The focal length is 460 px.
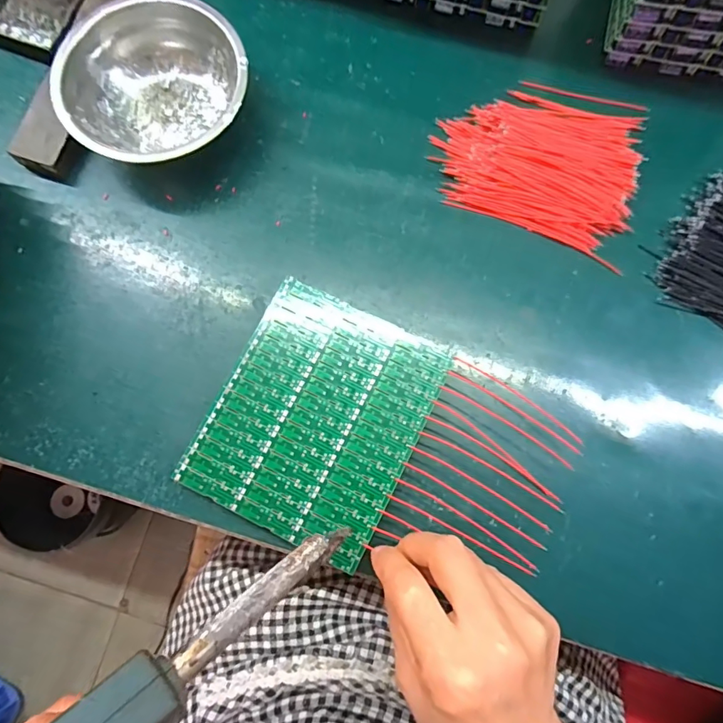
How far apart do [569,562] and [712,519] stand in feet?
0.309

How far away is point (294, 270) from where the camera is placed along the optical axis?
1.063 ft

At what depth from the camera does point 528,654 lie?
19.6 cm

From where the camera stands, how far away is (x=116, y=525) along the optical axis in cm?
86.1

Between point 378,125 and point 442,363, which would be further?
point 378,125

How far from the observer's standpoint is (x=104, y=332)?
31.7 cm

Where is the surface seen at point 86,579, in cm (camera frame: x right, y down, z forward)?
(-56.3, 44.7, 91.7)

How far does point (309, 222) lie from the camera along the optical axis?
0.332 metres

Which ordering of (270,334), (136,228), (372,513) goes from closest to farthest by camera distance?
(372,513)
(270,334)
(136,228)

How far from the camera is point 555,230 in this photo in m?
0.326

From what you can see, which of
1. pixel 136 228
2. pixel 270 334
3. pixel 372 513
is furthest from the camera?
pixel 136 228

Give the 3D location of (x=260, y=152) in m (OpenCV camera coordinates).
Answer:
(-0.075, -0.155, 0.348)

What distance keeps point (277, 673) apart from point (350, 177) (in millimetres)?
353

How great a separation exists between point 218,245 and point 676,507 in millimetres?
350

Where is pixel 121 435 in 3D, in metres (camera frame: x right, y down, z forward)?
(-0.157, 0.049, 0.298)

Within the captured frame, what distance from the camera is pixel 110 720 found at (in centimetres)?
15.5

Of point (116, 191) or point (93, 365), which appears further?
point (116, 191)

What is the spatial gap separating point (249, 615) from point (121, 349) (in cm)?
20.2

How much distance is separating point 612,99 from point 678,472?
27.8 cm

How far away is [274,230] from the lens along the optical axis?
33.3 centimetres

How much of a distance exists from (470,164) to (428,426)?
0.193 m

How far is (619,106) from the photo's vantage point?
35.1 cm
